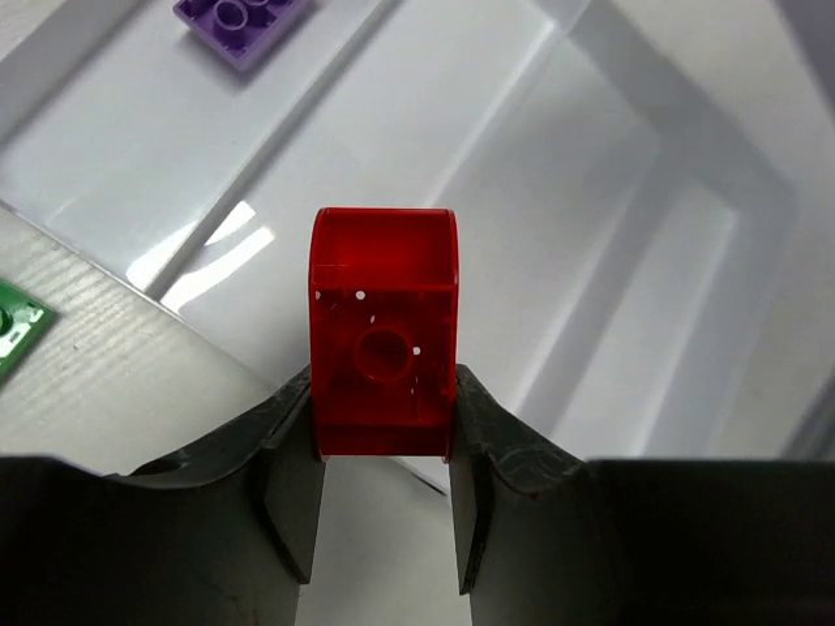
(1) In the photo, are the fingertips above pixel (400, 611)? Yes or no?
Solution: yes
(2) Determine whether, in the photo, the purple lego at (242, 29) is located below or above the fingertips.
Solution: above
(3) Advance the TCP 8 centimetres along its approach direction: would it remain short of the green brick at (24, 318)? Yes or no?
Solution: no
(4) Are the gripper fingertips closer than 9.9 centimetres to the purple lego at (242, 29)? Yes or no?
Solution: no
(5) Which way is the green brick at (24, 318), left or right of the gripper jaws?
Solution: left
